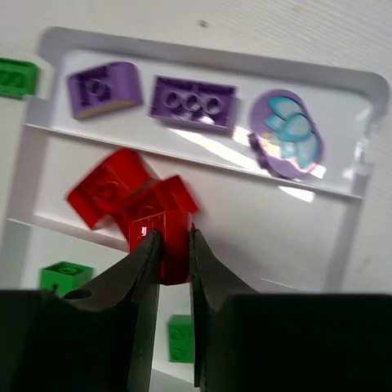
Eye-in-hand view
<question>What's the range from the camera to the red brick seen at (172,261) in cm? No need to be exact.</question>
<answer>14 cm</answer>
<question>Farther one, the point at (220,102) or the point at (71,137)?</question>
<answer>the point at (71,137)</answer>
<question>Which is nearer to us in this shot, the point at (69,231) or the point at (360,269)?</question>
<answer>the point at (360,269)</answer>
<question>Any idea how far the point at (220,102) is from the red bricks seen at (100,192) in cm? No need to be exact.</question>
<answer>11 cm</answer>
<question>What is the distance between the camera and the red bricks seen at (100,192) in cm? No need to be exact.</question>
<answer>23 cm</answer>
